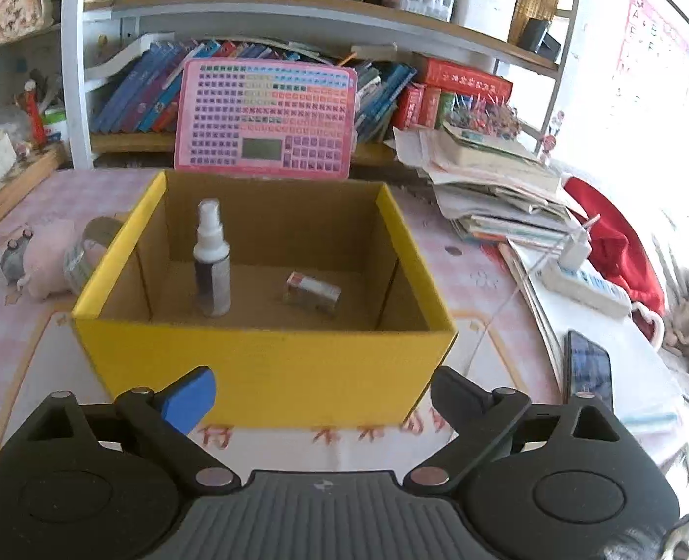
the spray bottle near <212, 261> rearward offset from the surface at <506, 433>:
23.8 centimetres
depth to the pink keyboard toy near <267, 121>:
59.2 centimetres
nearer the camera, the yellow box near <260, 364> or the small packet near <314, 294>:
the yellow box
estimated 3D distance, the small packet near <314, 294> to the yellow box near <260, 364>:
15.3 centimetres
